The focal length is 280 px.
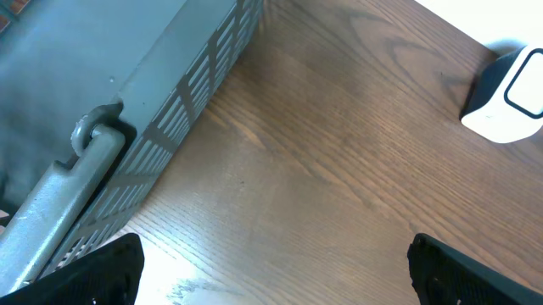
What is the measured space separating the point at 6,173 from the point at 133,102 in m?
0.30

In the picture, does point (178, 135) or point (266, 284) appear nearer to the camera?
point (178, 135)

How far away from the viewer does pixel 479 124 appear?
1.412ft

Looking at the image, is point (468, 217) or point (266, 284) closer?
point (266, 284)

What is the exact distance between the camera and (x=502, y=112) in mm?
394

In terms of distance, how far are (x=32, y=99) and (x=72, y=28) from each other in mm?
106

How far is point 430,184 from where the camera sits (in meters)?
0.42

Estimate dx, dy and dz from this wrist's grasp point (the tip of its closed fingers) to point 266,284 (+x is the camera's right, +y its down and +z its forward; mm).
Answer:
(-8, 142, 271)

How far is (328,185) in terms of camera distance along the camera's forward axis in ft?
1.30

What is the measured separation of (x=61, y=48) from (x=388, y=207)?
0.50 meters

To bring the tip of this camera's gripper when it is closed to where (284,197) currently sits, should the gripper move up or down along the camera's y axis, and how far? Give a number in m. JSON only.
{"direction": "down", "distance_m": 0.029}

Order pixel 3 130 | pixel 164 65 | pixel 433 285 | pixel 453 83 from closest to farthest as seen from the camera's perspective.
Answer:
pixel 433 285
pixel 164 65
pixel 3 130
pixel 453 83

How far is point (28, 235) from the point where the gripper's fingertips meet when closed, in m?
0.12

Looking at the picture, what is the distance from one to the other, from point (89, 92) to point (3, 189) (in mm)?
149

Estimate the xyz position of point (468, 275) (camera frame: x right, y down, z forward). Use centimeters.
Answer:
(4.6, 2.9, 6.5)

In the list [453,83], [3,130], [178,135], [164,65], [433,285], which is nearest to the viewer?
[433,285]

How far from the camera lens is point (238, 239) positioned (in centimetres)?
36.8

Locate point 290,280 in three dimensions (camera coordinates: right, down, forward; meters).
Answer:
(0.023, 0.173, 0.372)

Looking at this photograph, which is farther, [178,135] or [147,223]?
[147,223]

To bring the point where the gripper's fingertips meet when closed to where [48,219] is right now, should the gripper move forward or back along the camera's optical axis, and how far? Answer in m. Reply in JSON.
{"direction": "forward", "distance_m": 0.033}

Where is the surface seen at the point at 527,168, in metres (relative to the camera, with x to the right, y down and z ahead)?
(0.425, 0.026, 0.457)

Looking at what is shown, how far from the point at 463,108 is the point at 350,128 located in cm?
20.5

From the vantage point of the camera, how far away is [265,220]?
1.235 ft

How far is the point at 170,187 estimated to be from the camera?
36.2 centimetres

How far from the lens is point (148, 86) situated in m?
0.15

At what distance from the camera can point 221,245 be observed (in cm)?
36.3

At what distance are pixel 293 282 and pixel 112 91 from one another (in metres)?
0.35
